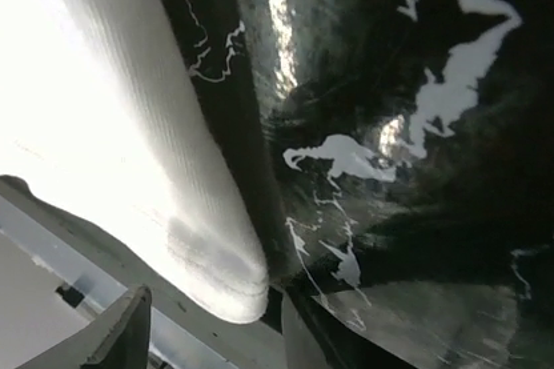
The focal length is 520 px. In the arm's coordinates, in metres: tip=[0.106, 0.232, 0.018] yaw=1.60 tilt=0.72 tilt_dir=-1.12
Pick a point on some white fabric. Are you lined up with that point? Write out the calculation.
White fabric: pixel (13, 13)
Going straight down, the gripper lands at: (216, 294)
Error right in the picture ≈ -0.046 m
Error up in the picture ≈ 0.075 m
Picture right, in the arm's axes = (cos(yaw), sin(yaw)) = (cos(1.60), sin(1.60)) = (-0.029, 1.000)
Picture up, in the arm's axes = (-sin(yaw), cos(yaw)) = (-1.000, -0.029)
Move = error right · picture right + error up · picture up = -0.046 · (-0.029, 1.000) + 0.075 · (-1.000, -0.029) = (-0.074, -0.048) m
New position = tip + move = (0.106, 0.232) + (-0.074, -0.048) = (0.032, 0.184) m
Length of the move = √((-0.074)² + (-0.048)²) = 0.088 m
Lined up (within 0.02 m)? 0.088 ≥ 0.02, so no
